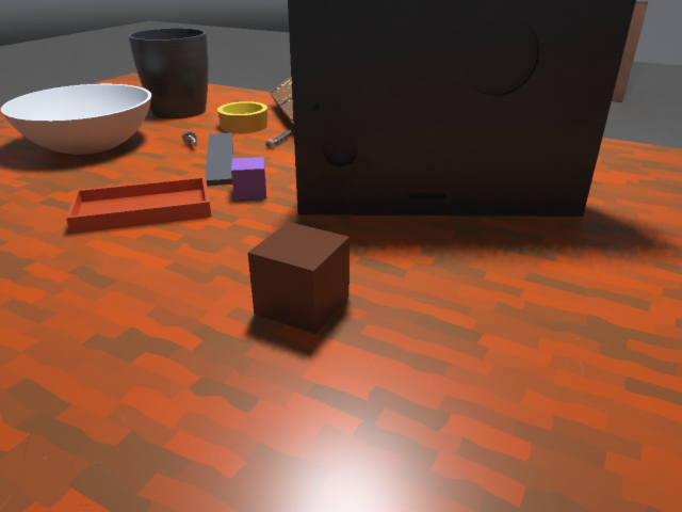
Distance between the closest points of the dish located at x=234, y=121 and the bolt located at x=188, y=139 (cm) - 4.3 centimeters
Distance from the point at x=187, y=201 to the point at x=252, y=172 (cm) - 5.7 centimeters
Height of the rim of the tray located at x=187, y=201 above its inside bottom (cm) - 1.0 centimeters
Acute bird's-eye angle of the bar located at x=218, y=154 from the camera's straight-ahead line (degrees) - 10 deg
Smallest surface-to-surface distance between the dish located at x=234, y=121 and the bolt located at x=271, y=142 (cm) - 3.6 centimeters
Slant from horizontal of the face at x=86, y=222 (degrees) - 90 deg
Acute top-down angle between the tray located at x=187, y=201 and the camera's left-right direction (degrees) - 15 deg
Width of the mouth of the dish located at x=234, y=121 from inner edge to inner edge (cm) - 4.5 centimeters
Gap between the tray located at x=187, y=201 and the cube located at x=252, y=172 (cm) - 2.0 centimeters
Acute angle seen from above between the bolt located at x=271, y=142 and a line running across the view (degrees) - 65 deg
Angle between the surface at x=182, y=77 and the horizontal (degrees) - 83 deg
